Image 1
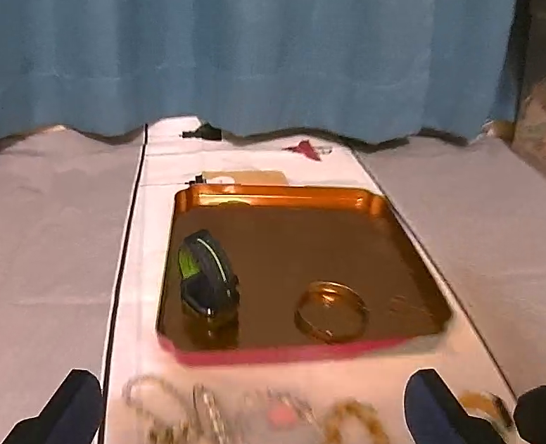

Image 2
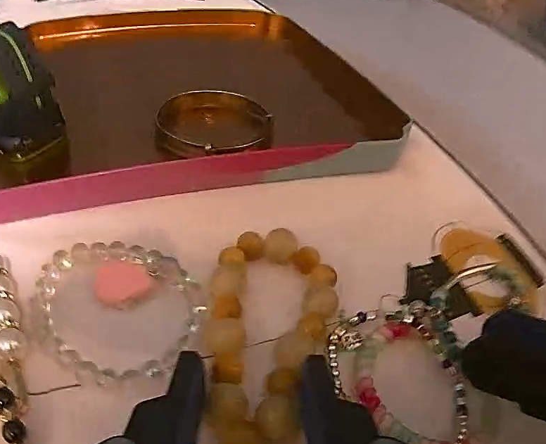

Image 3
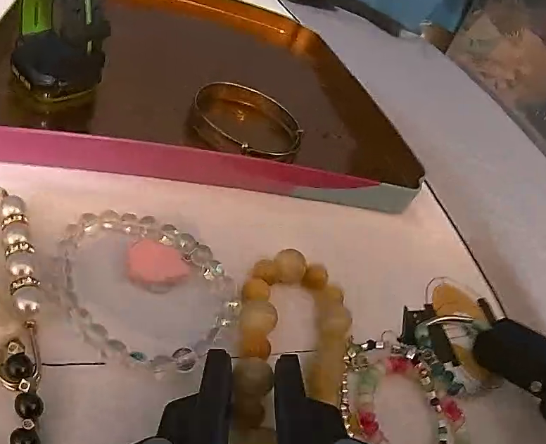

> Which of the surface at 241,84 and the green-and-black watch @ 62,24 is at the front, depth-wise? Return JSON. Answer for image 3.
{"result": "green-and-black watch @ 62,24"}
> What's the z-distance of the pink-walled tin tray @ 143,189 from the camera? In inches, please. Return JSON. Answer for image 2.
{"result_in": 7.1}
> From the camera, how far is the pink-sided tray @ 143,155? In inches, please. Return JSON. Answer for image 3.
{"result_in": 6.5}
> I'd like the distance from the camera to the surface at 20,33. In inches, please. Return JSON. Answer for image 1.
{"result_in": 21.4}
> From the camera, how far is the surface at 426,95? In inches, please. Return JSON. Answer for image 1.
{"result_in": 25.4}
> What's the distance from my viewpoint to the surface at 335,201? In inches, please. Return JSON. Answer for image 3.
{"result_in": 8.5}
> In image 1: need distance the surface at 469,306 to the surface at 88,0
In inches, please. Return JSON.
{"result_in": 24.3}
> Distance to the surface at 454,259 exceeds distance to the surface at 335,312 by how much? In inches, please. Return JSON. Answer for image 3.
{"result_in": 3.0}
